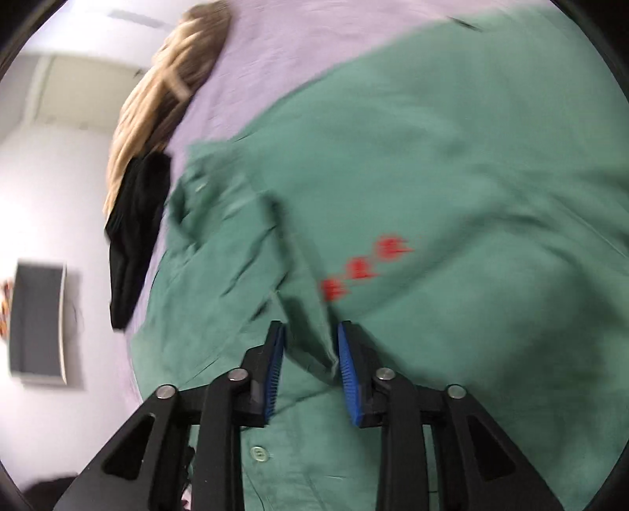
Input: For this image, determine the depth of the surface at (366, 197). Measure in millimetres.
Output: It's roughly 105 mm from the lens.
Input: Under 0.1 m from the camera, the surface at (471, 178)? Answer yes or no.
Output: Yes.
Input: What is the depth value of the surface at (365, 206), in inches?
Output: About 4.1 in.
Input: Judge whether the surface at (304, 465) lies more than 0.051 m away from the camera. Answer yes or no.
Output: Yes.
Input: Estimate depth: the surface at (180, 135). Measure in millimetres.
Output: 335 mm or so.
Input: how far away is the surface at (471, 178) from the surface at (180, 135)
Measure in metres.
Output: I'd say 0.437 m.
